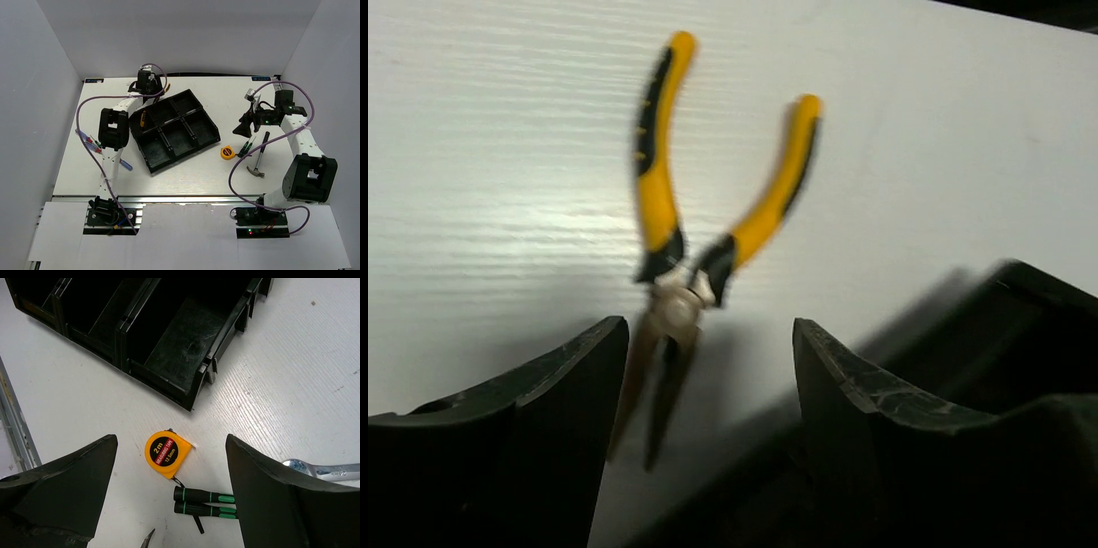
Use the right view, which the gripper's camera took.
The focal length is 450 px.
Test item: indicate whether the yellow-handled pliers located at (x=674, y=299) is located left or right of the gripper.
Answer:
Confirmed: left.
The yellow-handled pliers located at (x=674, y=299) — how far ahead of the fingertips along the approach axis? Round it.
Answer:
The yellow-handled pliers located at (x=674, y=299): 0.02 metres.
